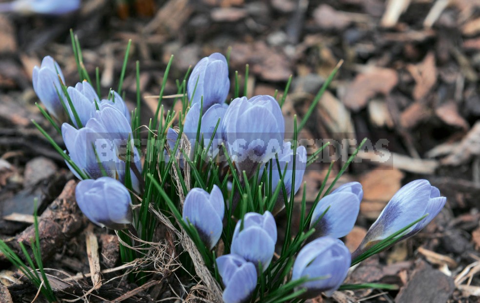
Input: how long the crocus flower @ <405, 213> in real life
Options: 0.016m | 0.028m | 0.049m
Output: 0.049m
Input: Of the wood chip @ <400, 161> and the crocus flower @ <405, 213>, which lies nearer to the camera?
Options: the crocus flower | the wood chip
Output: the crocus flower
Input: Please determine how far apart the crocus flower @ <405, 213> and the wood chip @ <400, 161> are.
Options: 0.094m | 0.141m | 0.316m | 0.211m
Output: 0.211m
